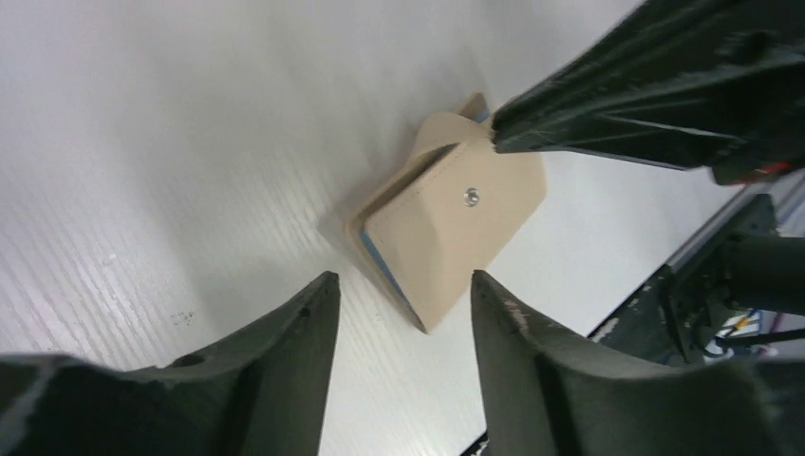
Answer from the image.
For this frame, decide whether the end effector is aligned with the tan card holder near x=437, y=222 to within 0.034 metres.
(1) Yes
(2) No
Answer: (1)
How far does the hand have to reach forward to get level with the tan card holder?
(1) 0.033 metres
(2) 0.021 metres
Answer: (1)
